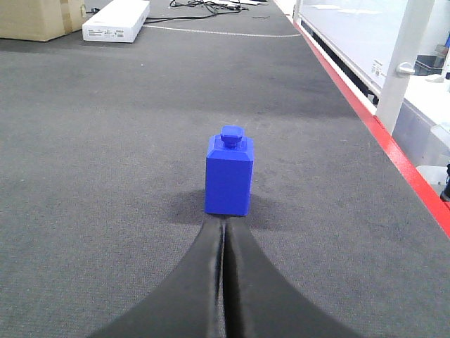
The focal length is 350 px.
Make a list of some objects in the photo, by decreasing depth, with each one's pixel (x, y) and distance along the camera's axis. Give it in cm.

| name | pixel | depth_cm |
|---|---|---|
| white power strip | [120, 20] | 108.4 |
| cardboard box | [43, 20] | 94.8 |
| blue plastic bottle | [230, 154] | 33.9 |

